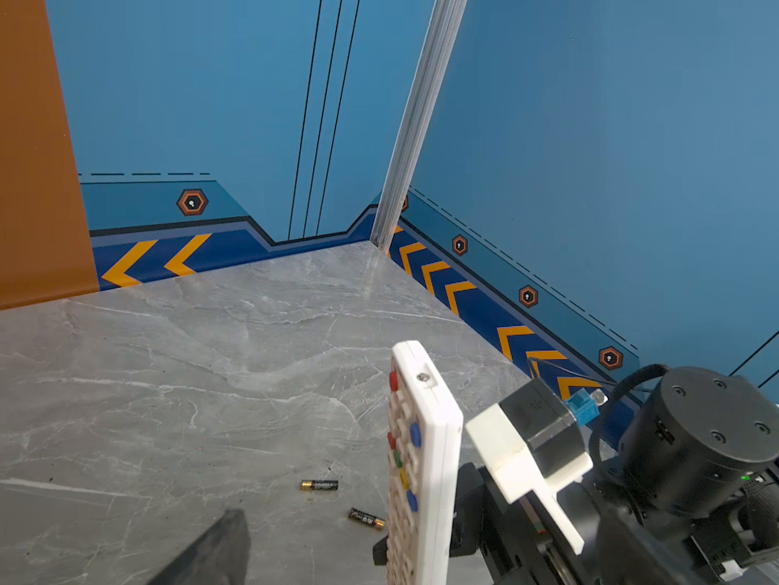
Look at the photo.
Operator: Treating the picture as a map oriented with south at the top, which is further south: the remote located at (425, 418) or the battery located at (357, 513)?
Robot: the remote
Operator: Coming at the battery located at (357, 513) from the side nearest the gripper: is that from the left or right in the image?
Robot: right
